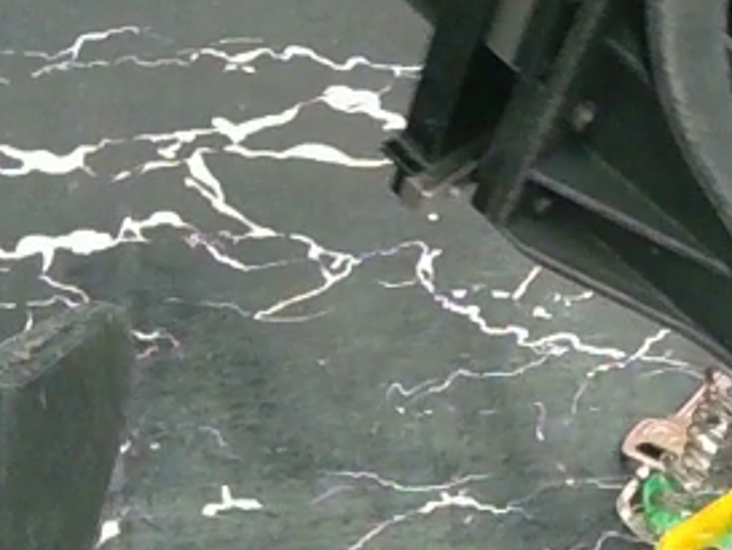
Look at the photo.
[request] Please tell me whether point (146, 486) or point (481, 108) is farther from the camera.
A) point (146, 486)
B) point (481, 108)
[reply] A) point (146, 486)
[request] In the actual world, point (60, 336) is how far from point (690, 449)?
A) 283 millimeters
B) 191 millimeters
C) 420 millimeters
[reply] A) 283 millimeters
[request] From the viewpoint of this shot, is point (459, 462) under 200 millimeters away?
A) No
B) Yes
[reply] A) No
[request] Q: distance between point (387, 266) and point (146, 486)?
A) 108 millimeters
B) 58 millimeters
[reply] A) 108 millimeters
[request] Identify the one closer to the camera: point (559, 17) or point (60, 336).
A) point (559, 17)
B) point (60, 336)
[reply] B) point (60, 336)
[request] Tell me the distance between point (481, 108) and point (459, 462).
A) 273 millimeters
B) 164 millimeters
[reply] B) 164 millimeters
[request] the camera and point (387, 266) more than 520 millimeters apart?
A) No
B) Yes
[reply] A) No
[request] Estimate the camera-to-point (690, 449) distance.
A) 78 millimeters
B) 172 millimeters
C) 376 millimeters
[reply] C) 376 millimeters
